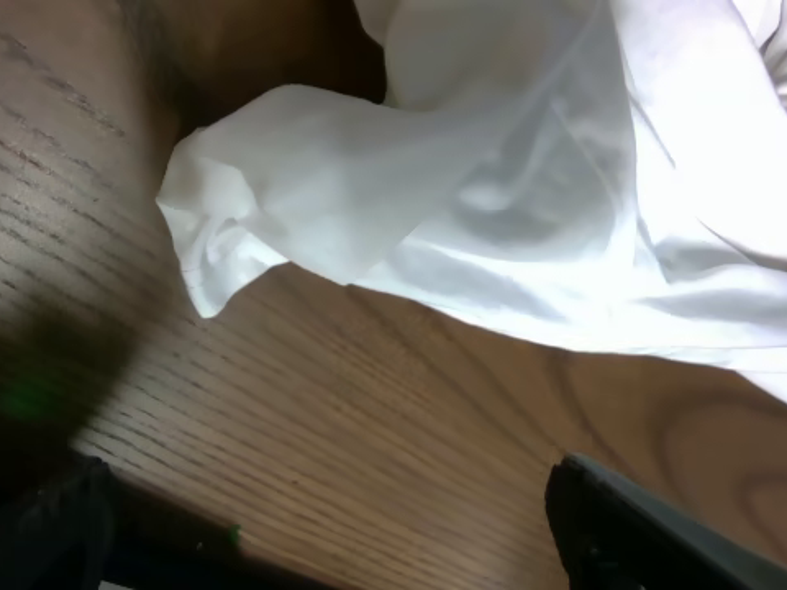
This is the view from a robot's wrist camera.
From where the fingers are now, what move reaches the white cloth seen at (x=586, y=189)? Give all three directions.
right 71 millimetres / up 34 millimetres / forward 74 millimetres

